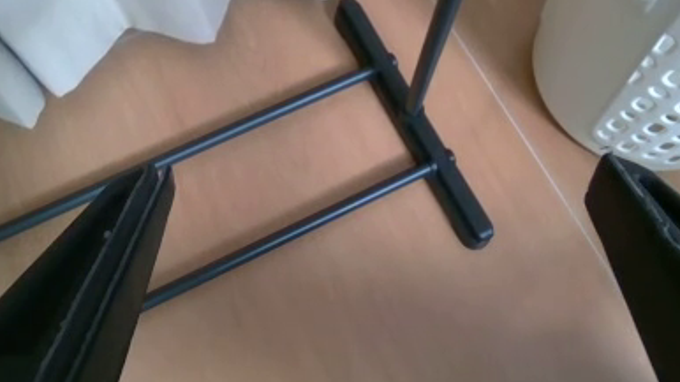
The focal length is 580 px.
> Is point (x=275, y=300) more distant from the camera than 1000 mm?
nope
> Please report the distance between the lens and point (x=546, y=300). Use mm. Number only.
746
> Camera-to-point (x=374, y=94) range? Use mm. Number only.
832
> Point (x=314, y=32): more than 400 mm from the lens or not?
yep
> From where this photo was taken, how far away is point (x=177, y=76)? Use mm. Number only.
828
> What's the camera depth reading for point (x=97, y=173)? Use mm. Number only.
771
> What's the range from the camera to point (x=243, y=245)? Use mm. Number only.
751
